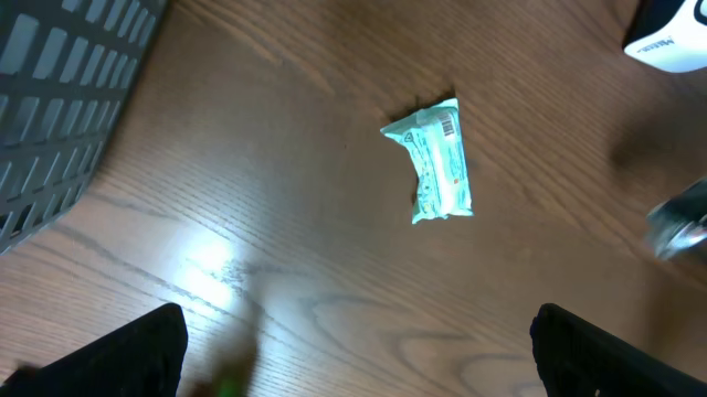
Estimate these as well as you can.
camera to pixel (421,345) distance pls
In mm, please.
Approximately 438 mm.
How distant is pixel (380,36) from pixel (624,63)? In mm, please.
Close to 295 mm.
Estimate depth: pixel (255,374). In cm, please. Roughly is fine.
Pixel (255,374) sits about 41 cm away.
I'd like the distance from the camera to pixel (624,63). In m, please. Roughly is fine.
Approximately 0.41 m.
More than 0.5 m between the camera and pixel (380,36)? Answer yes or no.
No.
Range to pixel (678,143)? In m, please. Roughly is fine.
Around 0.45 m.
